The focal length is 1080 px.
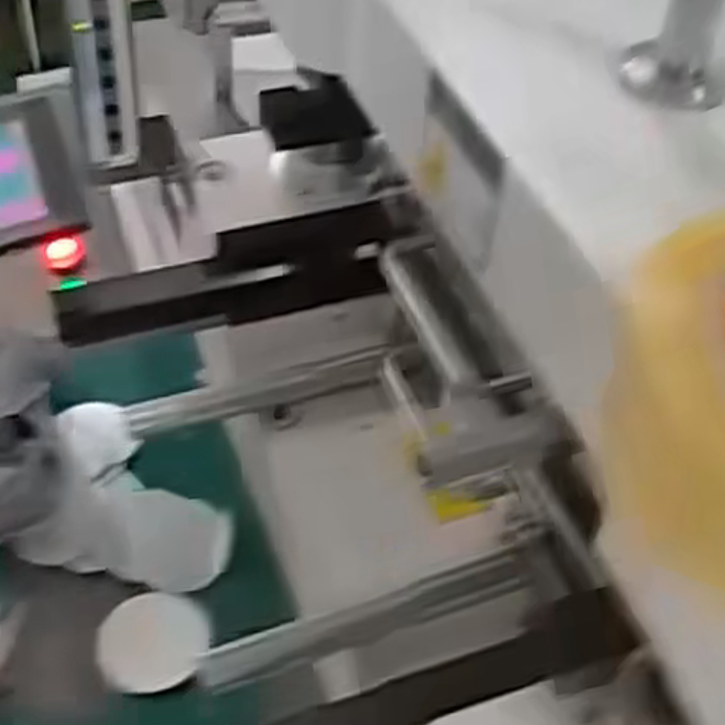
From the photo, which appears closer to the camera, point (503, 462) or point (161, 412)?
point (503, 462)

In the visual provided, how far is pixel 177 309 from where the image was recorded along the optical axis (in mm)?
628

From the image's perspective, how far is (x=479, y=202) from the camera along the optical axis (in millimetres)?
447

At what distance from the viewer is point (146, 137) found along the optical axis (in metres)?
0.671

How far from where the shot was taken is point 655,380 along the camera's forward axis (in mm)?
321

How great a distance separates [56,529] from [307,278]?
0.222 metres

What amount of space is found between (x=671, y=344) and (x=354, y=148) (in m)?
0.349

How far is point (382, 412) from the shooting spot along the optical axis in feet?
2.078

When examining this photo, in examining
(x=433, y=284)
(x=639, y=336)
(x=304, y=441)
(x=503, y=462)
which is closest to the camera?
(x=639, y=336)

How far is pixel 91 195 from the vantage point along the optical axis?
0.999m

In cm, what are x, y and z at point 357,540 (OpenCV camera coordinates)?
(-0.3, 10.5, 65.0)

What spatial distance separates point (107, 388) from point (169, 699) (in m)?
0.220

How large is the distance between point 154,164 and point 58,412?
0.187 meters

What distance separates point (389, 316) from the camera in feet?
2.187

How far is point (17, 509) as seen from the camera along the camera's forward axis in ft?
2.096

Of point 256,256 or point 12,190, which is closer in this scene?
point 256,256

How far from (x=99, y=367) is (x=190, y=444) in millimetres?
88

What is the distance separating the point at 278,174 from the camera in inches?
25.27

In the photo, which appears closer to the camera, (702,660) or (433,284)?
(702,660)

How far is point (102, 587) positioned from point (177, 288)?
0.609 feet

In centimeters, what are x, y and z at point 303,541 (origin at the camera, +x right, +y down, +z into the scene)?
(-3.5, 10.6, 65.0)

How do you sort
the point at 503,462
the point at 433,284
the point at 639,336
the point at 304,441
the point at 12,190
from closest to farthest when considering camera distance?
the point at 639,336 < the point at 503,462 < the point at 433,284 < the point at 304,441 < the point at 12,190

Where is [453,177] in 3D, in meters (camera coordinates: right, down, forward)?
(0.039, -0.079, 0.454)
